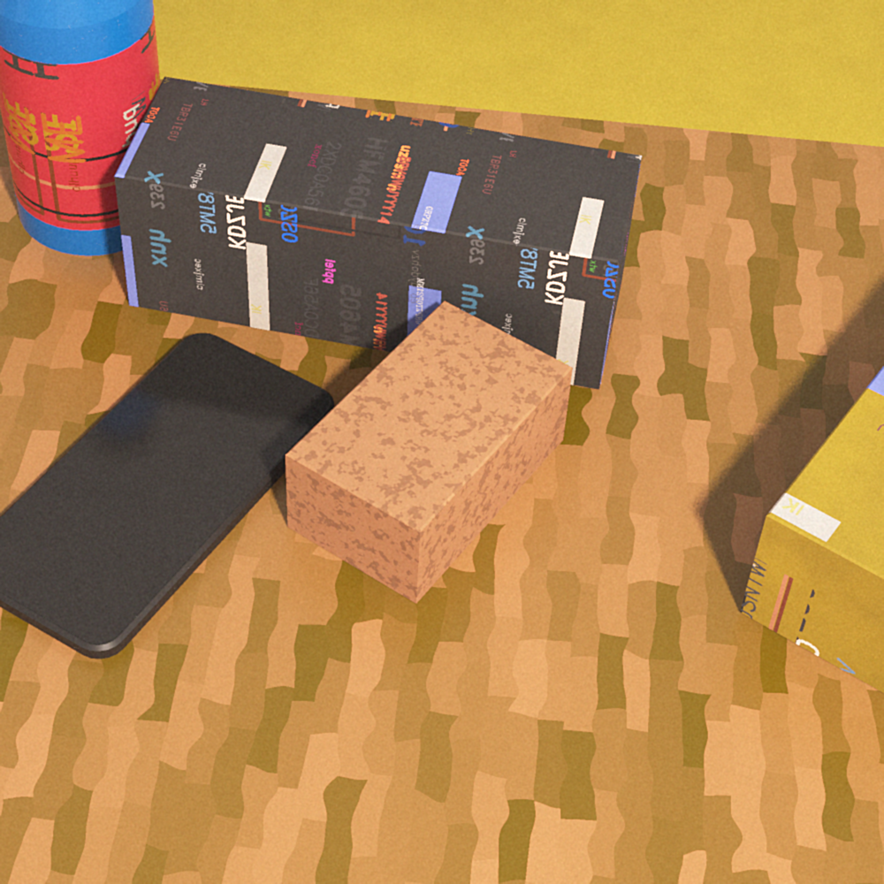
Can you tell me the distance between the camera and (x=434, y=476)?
0.68 m

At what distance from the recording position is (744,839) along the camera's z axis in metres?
0.64

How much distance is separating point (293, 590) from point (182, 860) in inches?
4.63

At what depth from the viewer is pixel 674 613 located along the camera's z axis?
2.288ft

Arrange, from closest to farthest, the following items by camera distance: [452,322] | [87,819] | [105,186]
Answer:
1. [87,819]
2. [452,322]
3. [105,186]

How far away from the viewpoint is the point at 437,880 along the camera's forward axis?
620 mm

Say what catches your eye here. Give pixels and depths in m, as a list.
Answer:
- box [427,449]: 0.688 m

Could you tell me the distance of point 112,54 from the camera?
2.427 feet

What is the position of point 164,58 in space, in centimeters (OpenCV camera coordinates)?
(-33.5, -46.4, 224.9)

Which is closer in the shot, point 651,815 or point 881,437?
point 651,815

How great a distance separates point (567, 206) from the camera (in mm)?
737

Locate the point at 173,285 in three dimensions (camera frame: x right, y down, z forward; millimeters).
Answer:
(-112, -65, 778)

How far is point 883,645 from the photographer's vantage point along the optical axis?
661mm

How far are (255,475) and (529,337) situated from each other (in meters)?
0.13

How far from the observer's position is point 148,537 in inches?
27.58

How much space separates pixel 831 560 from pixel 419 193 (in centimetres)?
22.0

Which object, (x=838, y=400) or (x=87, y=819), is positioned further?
(x=838, y=400)

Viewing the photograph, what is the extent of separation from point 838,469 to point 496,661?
0.466 ft
